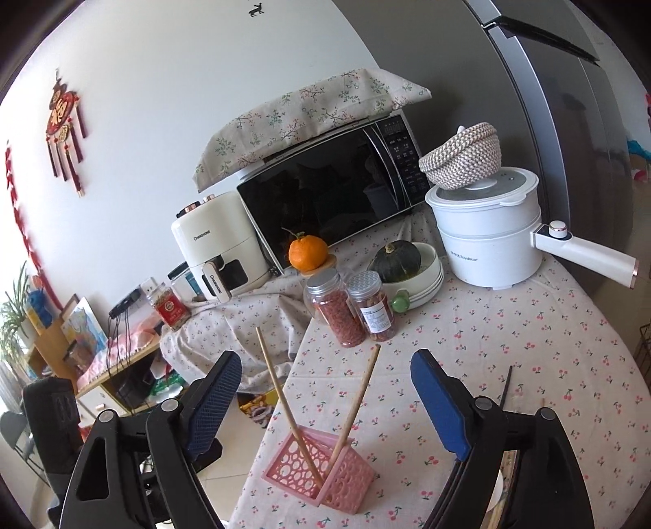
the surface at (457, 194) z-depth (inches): 15.3
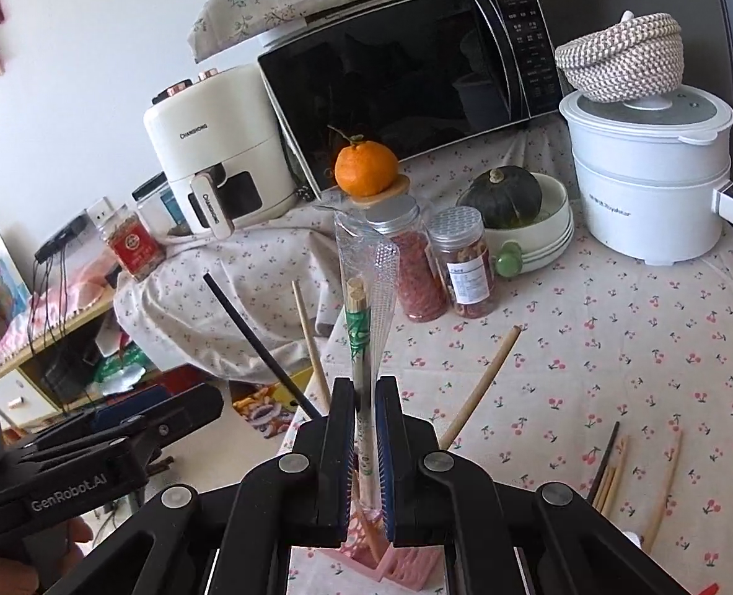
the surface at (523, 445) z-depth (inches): 11.6
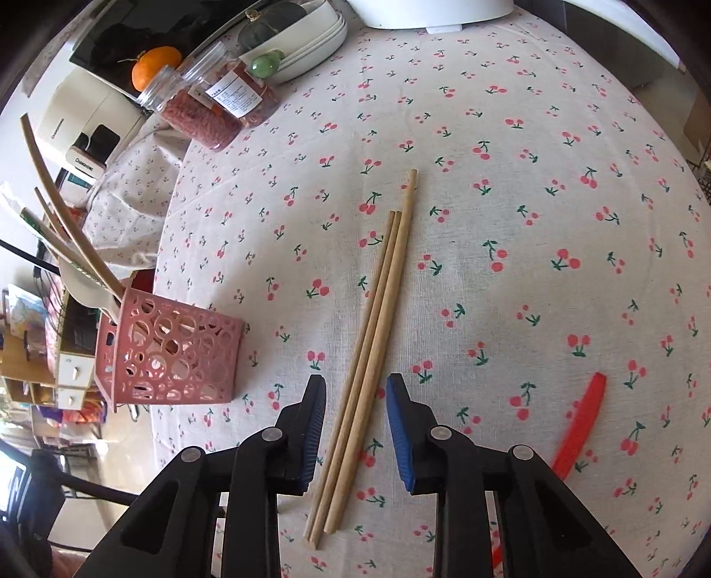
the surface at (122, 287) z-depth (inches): 4.3
